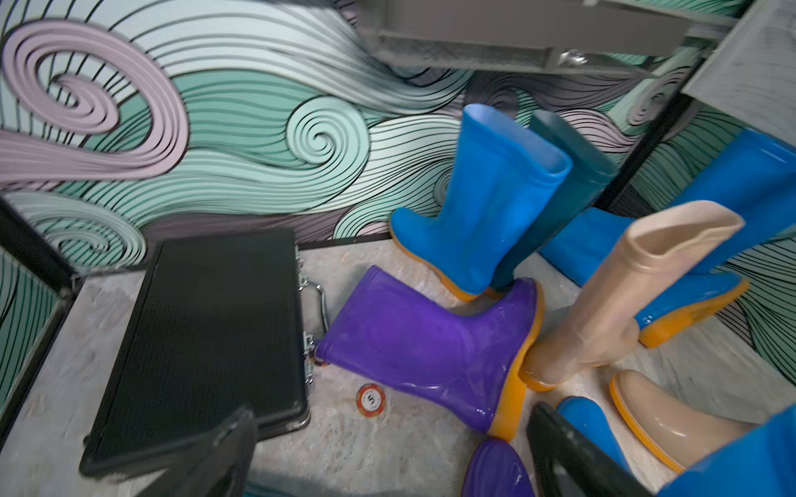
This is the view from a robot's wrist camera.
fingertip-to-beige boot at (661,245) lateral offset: right: 25.6 centimetres
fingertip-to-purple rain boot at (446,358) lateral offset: right: 7.4 centimetres
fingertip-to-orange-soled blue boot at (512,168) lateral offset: right: 14.1 centimetres
